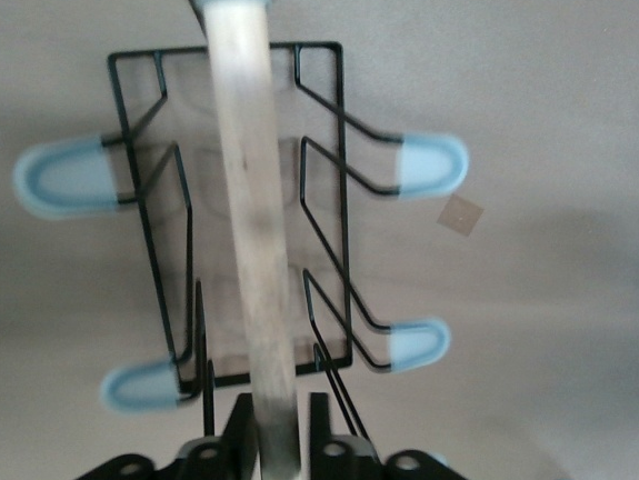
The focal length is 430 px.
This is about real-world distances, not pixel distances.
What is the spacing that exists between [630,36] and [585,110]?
0.171ft

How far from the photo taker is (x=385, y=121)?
287mm

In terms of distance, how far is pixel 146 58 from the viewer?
25.0cm

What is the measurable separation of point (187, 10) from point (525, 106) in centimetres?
22.7

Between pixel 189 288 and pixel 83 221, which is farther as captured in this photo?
pixel 189 288

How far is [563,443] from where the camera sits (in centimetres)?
42.8

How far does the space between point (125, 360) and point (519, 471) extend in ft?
1.295

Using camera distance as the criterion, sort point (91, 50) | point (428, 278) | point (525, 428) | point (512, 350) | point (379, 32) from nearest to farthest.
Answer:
point (91, 50) < point (379, 32) < point (428, 278) < point (512, 350) < point (525, 428)

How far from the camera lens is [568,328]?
14.86 inches

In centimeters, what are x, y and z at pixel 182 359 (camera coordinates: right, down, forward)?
(-10.0, 8.7, 30.9)

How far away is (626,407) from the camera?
427mm

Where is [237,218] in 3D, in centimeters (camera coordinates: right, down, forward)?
(-2.2, -0.6, 11.3)

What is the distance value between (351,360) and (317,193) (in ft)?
0.457

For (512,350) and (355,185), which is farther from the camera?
(512,350)

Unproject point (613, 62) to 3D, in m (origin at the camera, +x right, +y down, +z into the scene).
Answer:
(0.203, -0.122, 0.303)

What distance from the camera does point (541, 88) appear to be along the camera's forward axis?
29.9 cm

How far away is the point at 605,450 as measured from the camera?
1.455 ft

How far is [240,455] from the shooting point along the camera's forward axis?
0.405ft

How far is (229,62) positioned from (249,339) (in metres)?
0.073

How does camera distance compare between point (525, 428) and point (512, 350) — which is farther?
point (525, 428)

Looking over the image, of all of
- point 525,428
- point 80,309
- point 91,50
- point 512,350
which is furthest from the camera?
point 525,428

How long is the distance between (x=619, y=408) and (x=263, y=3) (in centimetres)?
50.1

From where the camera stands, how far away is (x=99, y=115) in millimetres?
255
